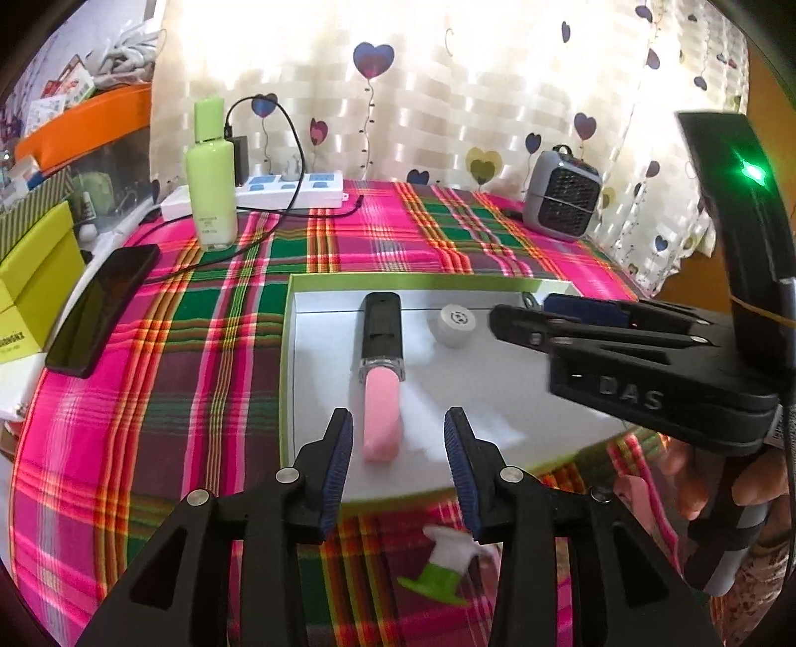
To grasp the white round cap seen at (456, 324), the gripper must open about 2.6cm.
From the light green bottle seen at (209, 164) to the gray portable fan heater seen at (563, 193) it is 43.2cm.
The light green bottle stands 14.3cm high.
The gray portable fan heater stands 12.3cm high.
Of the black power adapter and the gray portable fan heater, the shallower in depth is the black power adapter.
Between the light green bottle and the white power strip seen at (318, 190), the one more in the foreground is the light green bottle.
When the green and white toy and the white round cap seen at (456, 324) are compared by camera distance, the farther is the white round cap.
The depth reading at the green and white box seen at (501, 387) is 19.7cm.
